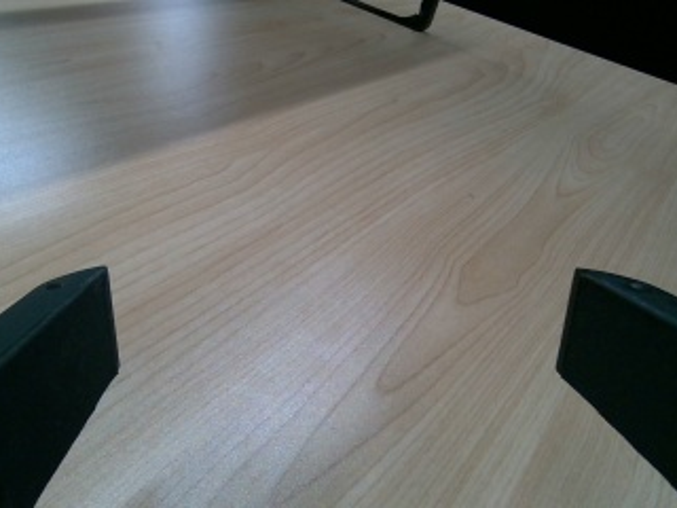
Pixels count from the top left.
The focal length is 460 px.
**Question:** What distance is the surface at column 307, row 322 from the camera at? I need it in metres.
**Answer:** I'd estimate 0.204 m.

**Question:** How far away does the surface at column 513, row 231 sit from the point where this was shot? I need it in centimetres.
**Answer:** Estimated at 29.3 cm.

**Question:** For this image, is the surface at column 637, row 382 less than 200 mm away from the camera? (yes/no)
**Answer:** Yes.

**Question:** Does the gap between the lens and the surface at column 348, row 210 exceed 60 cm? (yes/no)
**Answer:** No.

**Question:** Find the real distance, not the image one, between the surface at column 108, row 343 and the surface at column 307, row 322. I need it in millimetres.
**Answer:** 122 mm or so.

